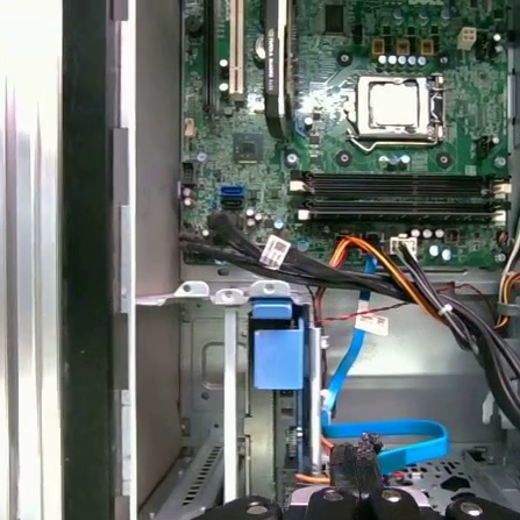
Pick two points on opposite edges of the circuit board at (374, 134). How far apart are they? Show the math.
Actual size: about 24.0 cm
Opposite edges: (183, 134), (506, 134)
Size in the image = 506 - 183 = 323 px
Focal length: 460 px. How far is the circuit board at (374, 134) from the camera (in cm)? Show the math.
Depth = focal length * actual size / size in the image = 460 * 24.0 / 323 = 34.2 cm
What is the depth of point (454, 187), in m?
0.338
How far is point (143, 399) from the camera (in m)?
0.265
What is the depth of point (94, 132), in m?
0.182
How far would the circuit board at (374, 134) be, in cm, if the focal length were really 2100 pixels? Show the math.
Depth = focal length * actual size / size in the image = 2100 * 24.0 / 323 = 156.0 cm
